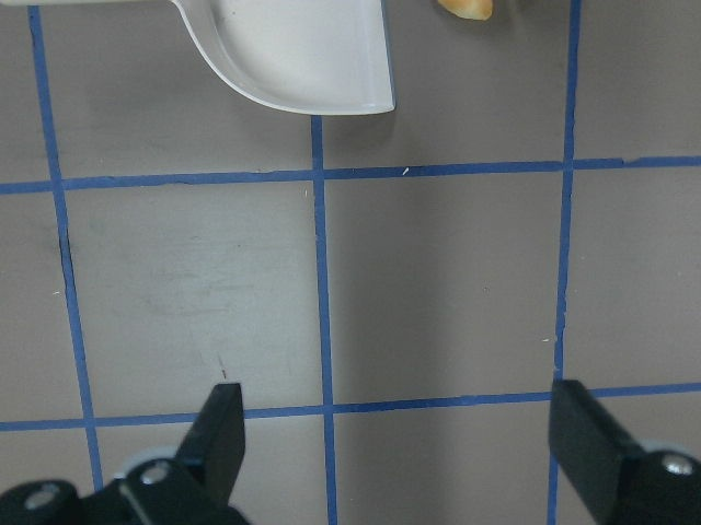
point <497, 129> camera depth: 48.3 cm.
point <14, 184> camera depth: 46.4 cm.
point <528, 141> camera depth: 48.7 cm.
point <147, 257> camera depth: 48.3 cm.
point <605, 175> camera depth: 49.7 cm.
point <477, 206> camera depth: 49.4 cm.
